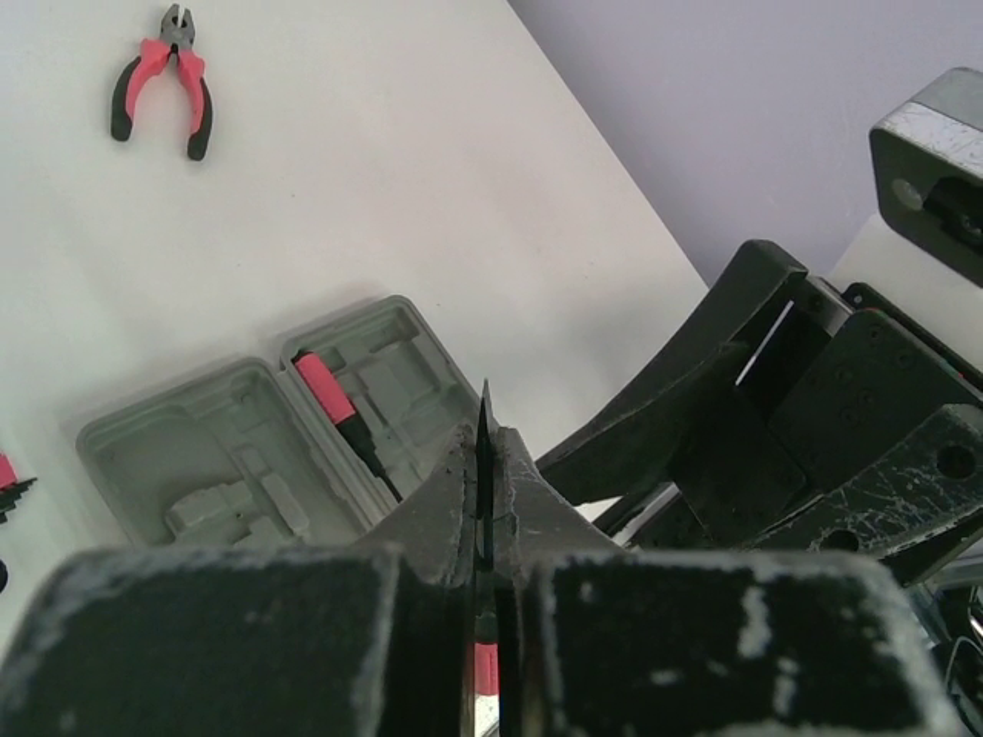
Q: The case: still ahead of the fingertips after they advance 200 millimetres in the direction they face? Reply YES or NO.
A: NO.
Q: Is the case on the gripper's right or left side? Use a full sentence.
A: With respect to the fingers, the case is located on the left.
